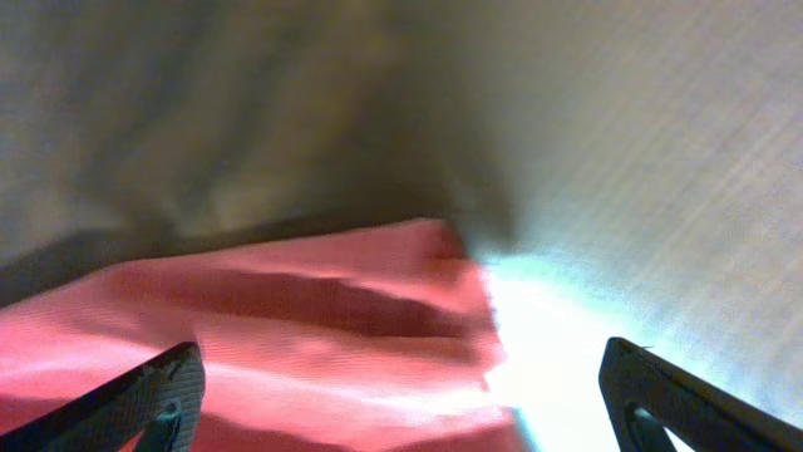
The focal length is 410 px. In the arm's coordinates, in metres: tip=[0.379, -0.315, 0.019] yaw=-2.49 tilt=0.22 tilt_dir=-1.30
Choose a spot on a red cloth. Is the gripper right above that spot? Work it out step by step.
Red cloth: pixel (339, 324)
Where the gripper would land: (390, 319)
Error right in the picture ≈ -0.015 m
Error up in the picture ≈ -0.001 m
Picture right, in the arm's axes = (cos(yaw), sin(yaw)) = (cos(-2.49), sin(-2.49)) = (-0.795, -0.606)
Picture up, in the arm's axes = (-sin(yaw), cos(yaw)) = (0.606, -0.795)
Move = error right * picture right + error up * picture up = -0.015 * (-0.795, -0.606) + (-0.001) * (0.606, -0.795) = (0.011, 0.010) m
New position = tip + move = (0.379, -0.315) + (0.011, 0.010) = (0.390, -0.305) m
Length of the move = sqrt(0.011^2 + 0.010^2) = 0.015 m
Lined up (within 0.02 m)? 0.015 < 0.02, so yes
